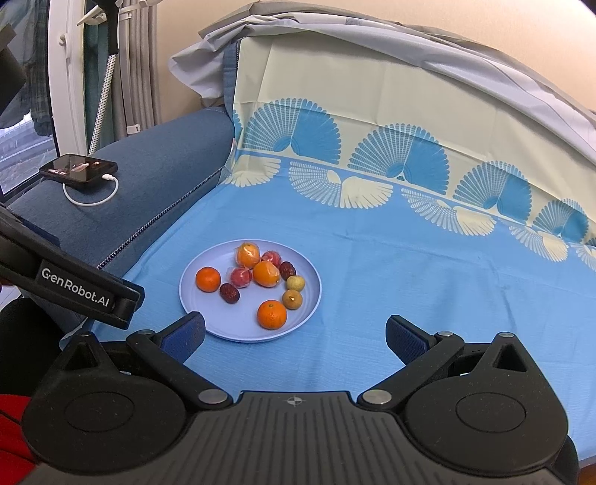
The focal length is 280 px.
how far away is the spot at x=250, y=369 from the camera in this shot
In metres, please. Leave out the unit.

0.301

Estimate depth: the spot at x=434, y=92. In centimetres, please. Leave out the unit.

56.7

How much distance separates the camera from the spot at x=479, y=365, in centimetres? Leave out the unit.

6.3

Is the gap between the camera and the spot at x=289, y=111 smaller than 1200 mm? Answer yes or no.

yes

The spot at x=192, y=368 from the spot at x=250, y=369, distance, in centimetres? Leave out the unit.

7.0

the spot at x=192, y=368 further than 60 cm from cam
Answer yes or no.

no

